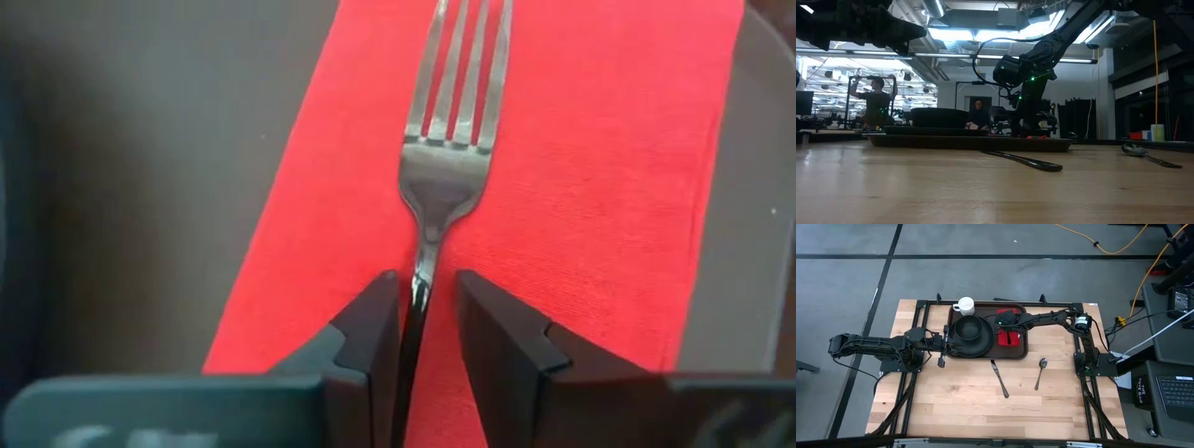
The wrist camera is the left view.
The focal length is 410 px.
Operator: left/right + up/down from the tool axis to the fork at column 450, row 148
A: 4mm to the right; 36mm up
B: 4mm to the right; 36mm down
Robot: A: 4mm to the right; 36mm up
